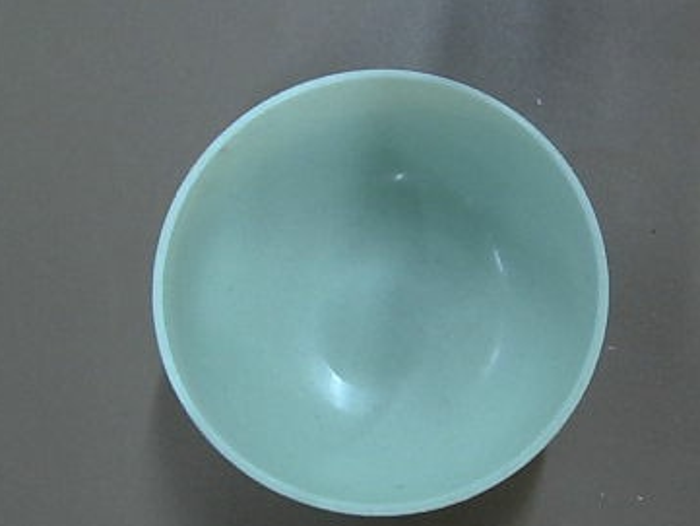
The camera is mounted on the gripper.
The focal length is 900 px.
real distance pixel x=92, y=459 to pixel x=324, y=185 (millimetres): 124
distance camera to pixel x=443, y=426 (millimetres): 298
pixel x=443, y=426 to pixel x=669, y=490 dist (millimetres): 82
